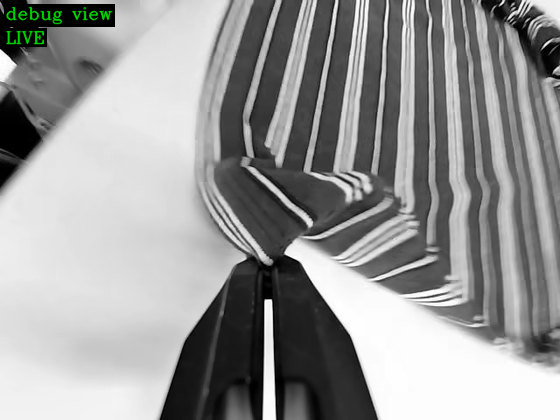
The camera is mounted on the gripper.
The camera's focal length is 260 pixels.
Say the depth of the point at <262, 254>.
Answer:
8.9 cm
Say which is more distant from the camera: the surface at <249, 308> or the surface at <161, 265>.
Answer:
The surface at <161, 265>
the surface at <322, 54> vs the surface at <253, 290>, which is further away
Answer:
The surface at <322, 54>
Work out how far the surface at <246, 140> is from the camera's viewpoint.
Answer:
15.2 cm
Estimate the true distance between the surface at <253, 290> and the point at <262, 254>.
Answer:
2.1 cm
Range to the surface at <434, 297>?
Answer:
17.6 cm
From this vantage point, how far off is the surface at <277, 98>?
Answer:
16.8 cm
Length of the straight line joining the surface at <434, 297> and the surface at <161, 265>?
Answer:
16.9 cm
